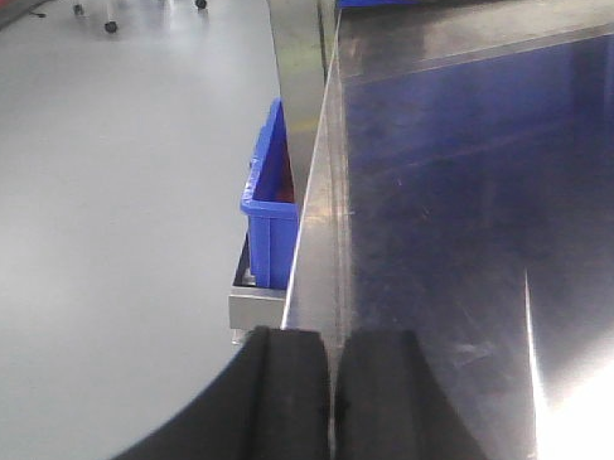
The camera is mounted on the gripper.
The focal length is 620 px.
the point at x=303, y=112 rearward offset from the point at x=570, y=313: 0.430 metres.
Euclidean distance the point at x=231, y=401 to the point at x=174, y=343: 1.301 metres.
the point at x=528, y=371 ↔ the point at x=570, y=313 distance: 0.037 metres.
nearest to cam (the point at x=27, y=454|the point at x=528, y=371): The point at x=528, y=371.
